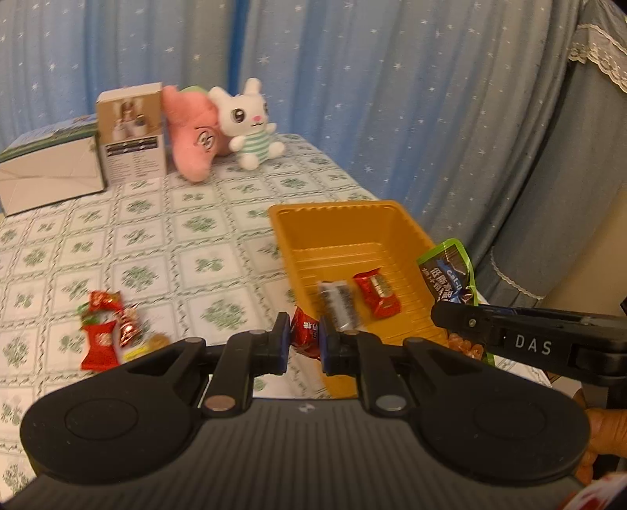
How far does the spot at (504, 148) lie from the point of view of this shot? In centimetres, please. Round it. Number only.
91
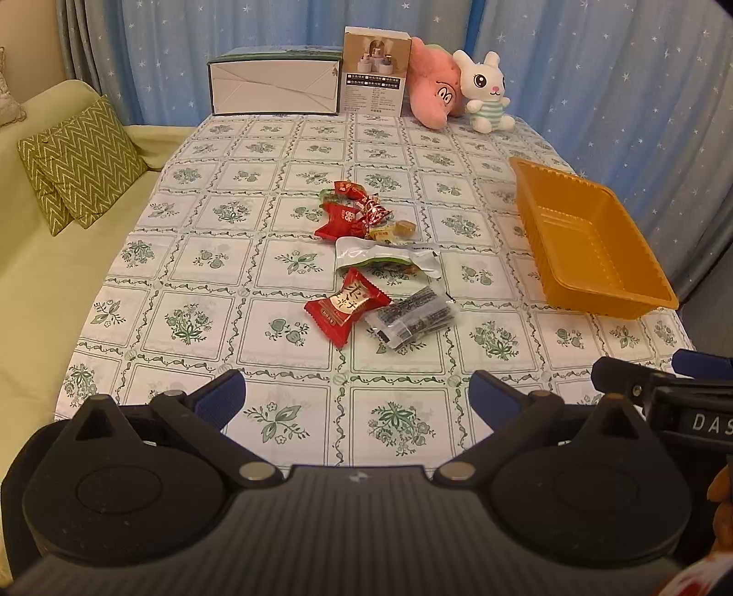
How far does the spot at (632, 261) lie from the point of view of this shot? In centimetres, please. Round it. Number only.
39
